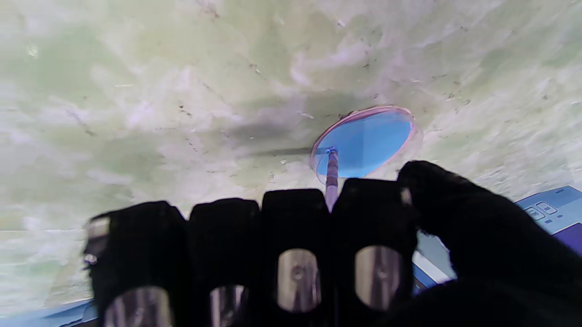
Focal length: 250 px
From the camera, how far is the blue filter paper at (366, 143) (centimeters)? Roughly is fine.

20 cm

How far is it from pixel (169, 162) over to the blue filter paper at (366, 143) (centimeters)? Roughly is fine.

15 cm

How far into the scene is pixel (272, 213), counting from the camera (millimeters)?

66 mm

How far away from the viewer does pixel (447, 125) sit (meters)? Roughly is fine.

0.21 m

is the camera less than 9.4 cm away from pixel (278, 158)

No

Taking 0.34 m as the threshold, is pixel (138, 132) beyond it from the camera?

No

